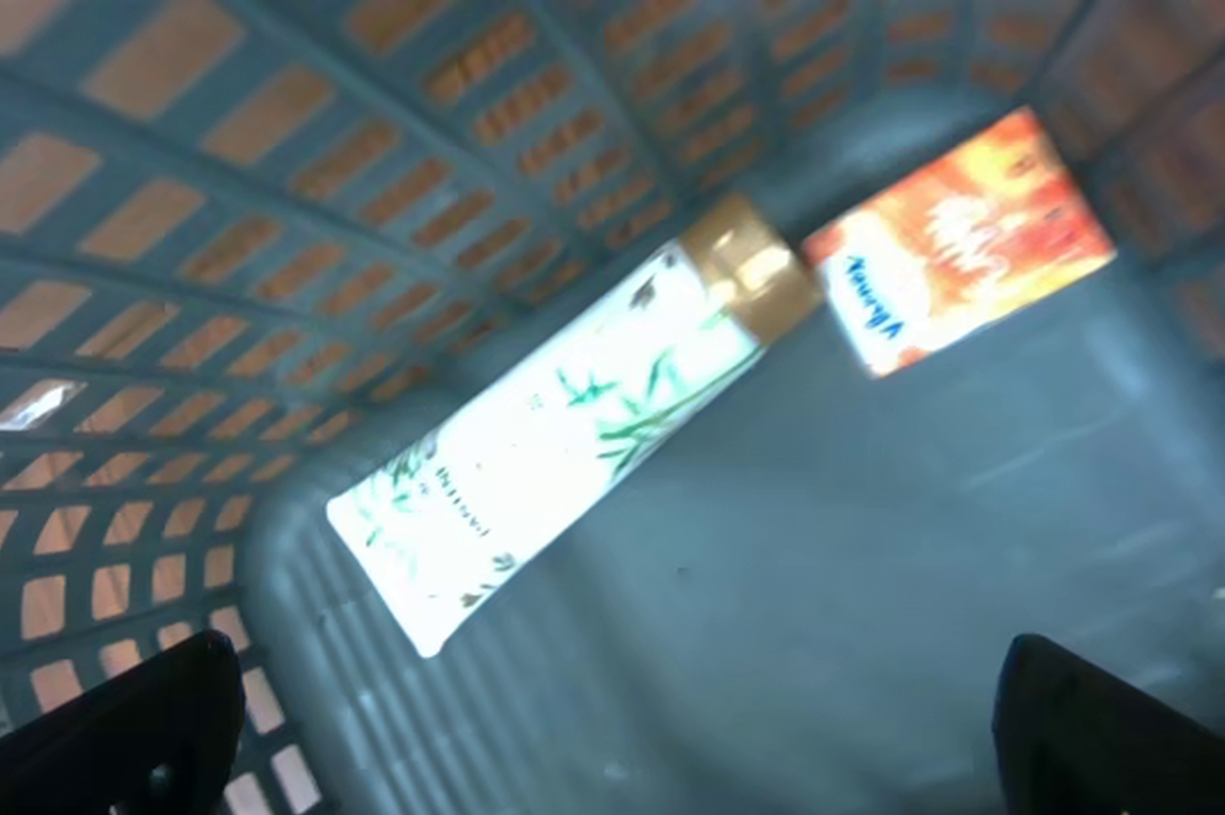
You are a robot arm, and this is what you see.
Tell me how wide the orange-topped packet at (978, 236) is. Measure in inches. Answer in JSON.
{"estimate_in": 2.1}
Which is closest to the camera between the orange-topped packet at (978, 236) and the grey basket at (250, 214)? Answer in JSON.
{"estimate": "grey basket"}
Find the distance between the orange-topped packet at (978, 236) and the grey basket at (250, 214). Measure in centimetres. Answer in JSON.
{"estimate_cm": 20.8}
